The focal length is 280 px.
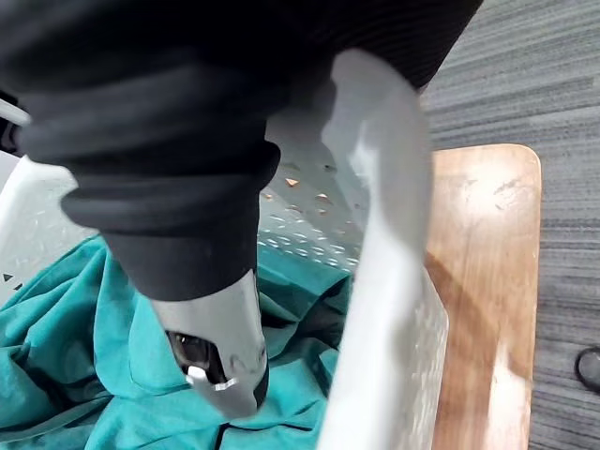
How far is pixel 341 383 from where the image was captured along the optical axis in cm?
5.4

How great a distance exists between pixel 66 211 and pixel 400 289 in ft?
0.218

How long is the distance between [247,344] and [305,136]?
5.6 centimetres

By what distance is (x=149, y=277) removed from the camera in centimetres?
6.0

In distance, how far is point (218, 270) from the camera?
6.1 cm

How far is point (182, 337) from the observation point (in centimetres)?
6.8

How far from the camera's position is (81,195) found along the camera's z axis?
1.98 inches

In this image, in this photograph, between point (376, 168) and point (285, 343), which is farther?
point (285, 343)

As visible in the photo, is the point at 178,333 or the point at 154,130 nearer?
the point at 154,130

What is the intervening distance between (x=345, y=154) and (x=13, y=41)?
56 millimetres

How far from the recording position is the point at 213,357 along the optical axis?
0.069 m

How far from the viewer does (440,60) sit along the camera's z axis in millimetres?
82

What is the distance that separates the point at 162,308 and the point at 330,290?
4.46 inches

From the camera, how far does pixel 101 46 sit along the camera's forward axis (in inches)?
1.35

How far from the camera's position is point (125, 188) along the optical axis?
0.160ft

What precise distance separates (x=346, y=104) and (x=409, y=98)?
14 millimetres

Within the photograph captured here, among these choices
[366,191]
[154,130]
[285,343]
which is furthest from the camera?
[285,343]

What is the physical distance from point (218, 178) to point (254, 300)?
0.126 feet

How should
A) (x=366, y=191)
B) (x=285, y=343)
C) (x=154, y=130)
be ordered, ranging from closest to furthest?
1. (x=154, y=130)
2. (x=366, y=191)
3. (x=285, y=343)

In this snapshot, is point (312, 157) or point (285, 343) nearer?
point (312, 157)

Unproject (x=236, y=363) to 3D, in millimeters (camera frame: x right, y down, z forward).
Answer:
(-15, 33, 74)

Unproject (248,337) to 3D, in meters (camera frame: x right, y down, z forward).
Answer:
(-0.012, 0.028, 0.077)

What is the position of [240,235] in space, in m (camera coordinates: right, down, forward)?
(-0.011, 0.000, 0.062)
